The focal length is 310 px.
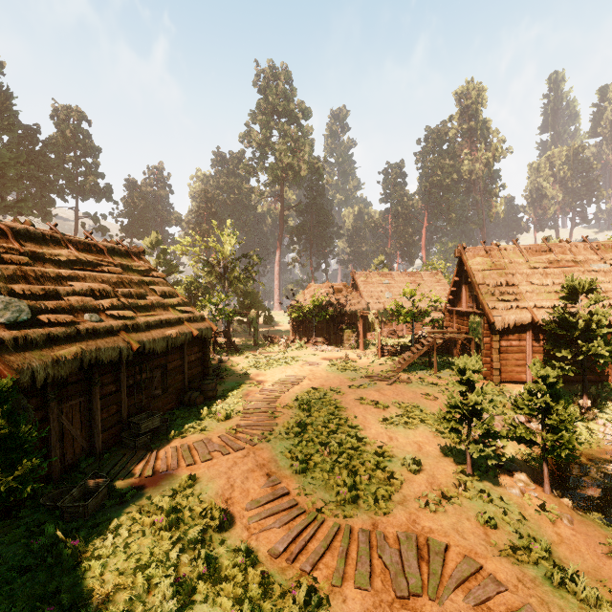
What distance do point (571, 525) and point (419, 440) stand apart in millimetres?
4496

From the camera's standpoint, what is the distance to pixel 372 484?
350 inches

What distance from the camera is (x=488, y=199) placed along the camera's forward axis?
239ft

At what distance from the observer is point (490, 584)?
19.1 ft

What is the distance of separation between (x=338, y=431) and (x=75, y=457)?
27.9 ft

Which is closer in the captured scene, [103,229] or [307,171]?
[103,229]

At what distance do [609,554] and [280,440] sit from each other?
865 centimetres

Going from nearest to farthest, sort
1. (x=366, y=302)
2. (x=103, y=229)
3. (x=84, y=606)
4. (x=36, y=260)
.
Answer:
(x=84, y=606)
(x=36, y=260)
(x=366, y=302)
(x=103, y=229)

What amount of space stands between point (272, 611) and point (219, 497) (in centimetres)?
297

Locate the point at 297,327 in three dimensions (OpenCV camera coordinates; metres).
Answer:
(-0.92, 2.44, 34.75)

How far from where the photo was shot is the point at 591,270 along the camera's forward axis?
17.5 m

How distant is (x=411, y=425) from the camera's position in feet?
40.6

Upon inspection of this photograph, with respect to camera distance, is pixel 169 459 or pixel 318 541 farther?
pixel 169 459

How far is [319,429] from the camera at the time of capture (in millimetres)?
11719

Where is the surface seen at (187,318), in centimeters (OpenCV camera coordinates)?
(-589, 64, 1526)

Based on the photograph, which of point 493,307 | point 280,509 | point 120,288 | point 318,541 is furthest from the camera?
point 493,307

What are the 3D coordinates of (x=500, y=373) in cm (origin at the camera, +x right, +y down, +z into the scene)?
(1064, 369, 1673)

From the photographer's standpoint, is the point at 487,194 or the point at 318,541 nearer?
the point at 318,541

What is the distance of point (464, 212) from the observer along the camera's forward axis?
76.1m

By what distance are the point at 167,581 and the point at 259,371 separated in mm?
14566

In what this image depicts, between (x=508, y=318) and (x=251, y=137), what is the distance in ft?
211

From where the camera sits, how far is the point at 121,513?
23.2 feet

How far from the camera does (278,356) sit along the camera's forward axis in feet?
83.8
